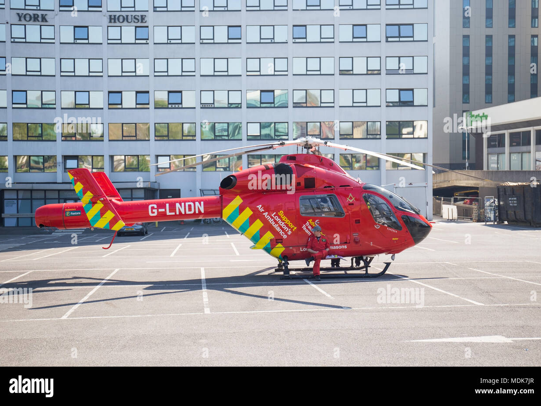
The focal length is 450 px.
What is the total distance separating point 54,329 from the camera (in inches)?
386

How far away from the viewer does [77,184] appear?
51.2 feet

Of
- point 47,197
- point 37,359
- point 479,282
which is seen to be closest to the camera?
point 37,359

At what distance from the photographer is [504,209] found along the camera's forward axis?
37795 millimetres

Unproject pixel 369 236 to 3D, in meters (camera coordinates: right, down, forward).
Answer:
(3.45, 1.17, 15.84)

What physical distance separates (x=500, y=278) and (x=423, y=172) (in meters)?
34.1

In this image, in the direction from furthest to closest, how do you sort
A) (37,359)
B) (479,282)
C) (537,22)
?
(537,22), (479,282), (37,359)

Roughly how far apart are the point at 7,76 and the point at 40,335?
45.5 metres

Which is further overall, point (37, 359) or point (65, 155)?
point (65, 155)

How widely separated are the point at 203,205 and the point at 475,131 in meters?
60.8

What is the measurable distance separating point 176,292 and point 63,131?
3935 cm

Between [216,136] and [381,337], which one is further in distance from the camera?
[216,136]

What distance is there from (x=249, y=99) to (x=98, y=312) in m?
38.3

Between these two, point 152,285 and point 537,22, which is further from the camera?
point 537,22

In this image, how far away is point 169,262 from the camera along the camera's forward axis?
776 inches

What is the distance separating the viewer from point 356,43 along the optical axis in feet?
153

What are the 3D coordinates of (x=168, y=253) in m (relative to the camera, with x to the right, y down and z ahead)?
(-5.19, 2.54, 23.04)

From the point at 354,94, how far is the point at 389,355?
42.0 meters

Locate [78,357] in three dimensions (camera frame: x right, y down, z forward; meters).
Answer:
(-3.39, 2.71, 8.00)

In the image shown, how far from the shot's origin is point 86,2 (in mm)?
46671

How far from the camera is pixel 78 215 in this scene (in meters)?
15.7

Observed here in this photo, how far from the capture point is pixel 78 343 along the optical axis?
874cm

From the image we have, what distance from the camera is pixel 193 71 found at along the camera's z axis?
46926 millimetres
